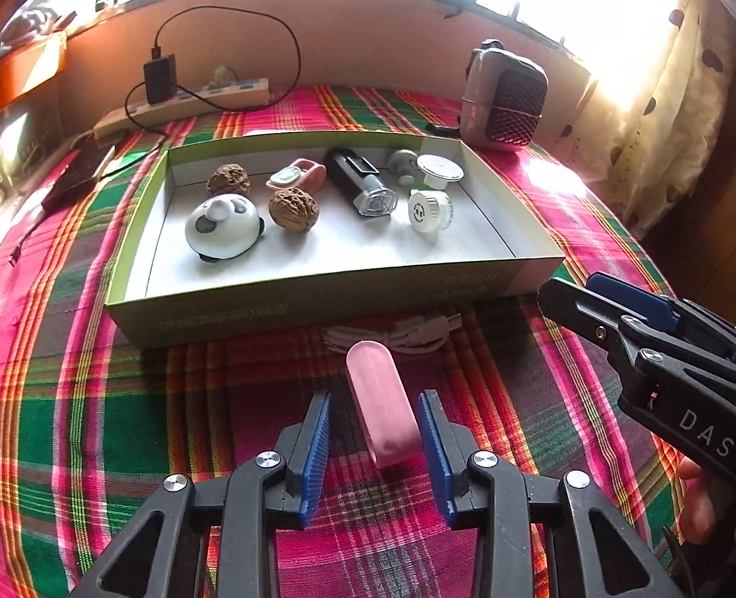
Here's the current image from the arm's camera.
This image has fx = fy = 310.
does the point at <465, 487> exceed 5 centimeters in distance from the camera Yep.
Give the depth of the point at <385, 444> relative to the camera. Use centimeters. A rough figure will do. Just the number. 10
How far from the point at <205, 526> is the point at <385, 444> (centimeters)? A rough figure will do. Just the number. 6
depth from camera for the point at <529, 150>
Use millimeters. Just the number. 399
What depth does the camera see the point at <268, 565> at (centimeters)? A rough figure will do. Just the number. 4
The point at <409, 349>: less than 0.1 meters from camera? Nope.
